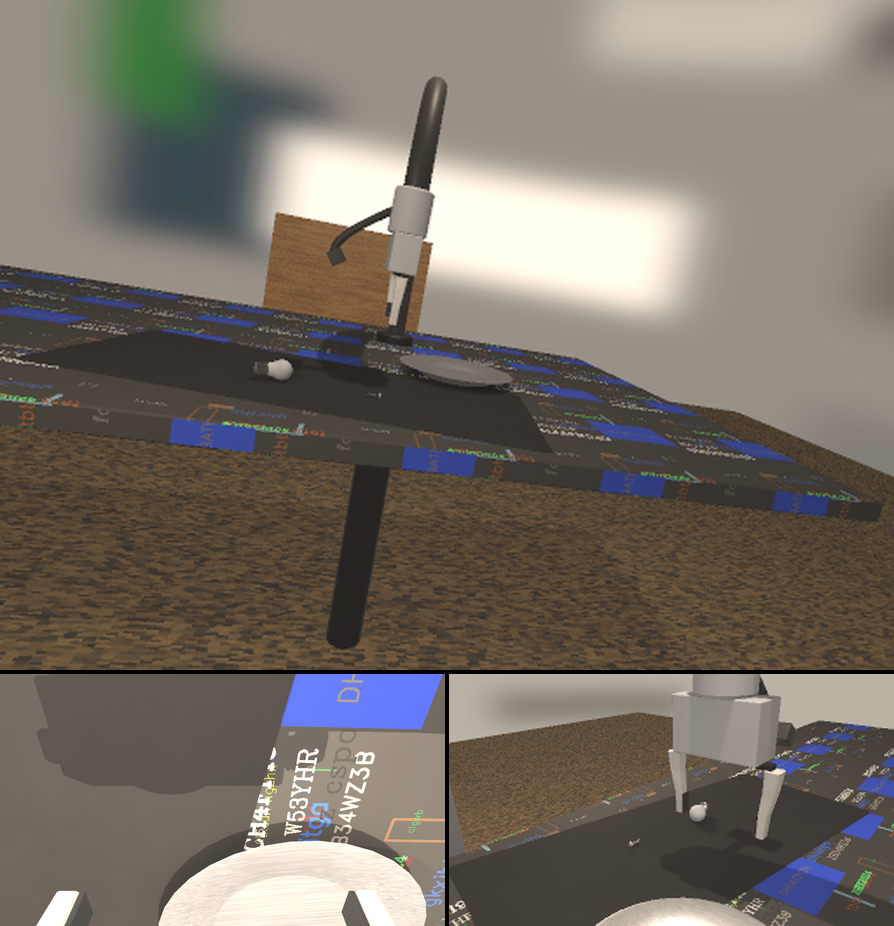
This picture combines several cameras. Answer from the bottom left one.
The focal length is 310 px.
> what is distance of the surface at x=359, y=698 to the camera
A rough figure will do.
17 centimeters
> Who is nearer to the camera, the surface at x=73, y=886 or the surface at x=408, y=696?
the surface at x=408, y=696
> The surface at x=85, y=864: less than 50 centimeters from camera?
yes
